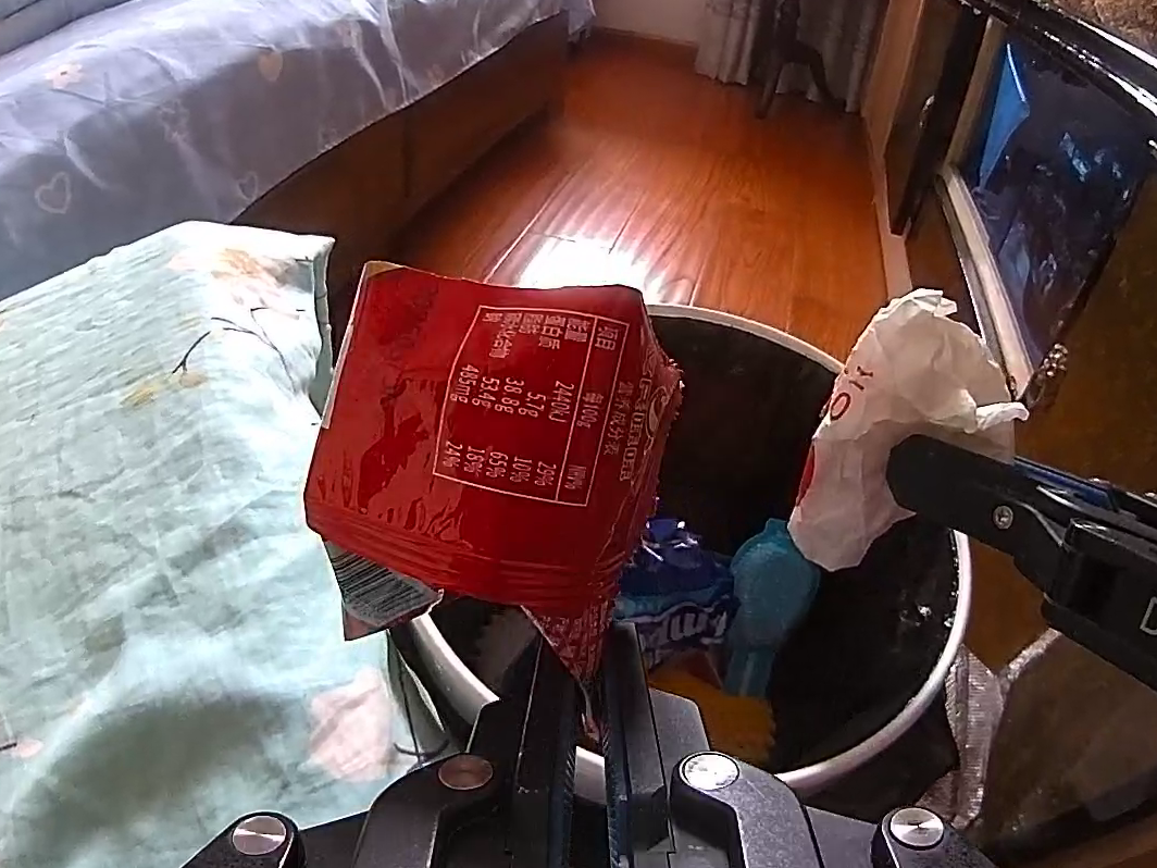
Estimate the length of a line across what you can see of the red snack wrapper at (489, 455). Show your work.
True size ≈ 4.4 cm
Endpoints: (452, 595), (535, 288)
Apparent size = √((535 - 452)² + (595 - 288)²) = 318 px
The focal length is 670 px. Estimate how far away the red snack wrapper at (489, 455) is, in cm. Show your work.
Depth = focal length · true size / apparent size = 670 · 4.4 / 318 = 9.3 cm
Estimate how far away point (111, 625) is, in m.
0.15
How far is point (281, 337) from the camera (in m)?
0.27
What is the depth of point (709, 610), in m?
0.23
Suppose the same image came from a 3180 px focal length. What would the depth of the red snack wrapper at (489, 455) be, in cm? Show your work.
Depth = focal length · true size / apparent size = 3180 · 4.4 / 318 = 44.0 cm
